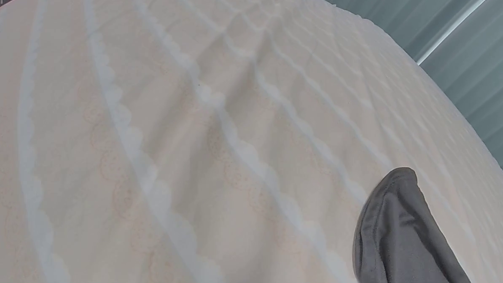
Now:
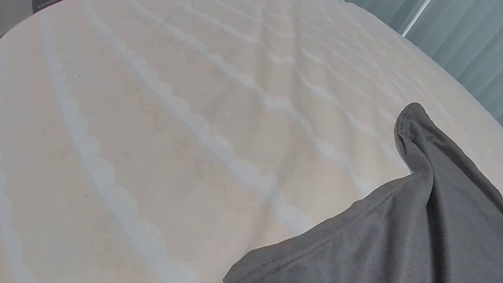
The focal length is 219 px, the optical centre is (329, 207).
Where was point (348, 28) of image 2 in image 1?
[348, 49]
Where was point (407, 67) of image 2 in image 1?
[411, 104]
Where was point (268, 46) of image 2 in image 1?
[206, 72]
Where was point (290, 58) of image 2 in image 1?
[227, 94]
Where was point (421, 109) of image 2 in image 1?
[409, 176]
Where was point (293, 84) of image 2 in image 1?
[206, 146]
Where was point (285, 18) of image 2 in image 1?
[262, 29]
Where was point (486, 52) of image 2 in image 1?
[502, 93]
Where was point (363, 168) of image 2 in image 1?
out of view
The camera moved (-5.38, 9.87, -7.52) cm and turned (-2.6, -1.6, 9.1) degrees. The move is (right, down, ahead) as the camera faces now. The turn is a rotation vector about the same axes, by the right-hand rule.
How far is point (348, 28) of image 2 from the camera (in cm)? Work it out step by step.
Match in image 1: (348, 49)
Lens distortion: too large to triangulate
Estimated depth: about 48.7 cm
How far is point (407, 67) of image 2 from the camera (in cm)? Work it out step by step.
Match in image 1: (411, 104)
Lens distortion: too large to triangulate
Estimated depth: about 52.0 cm
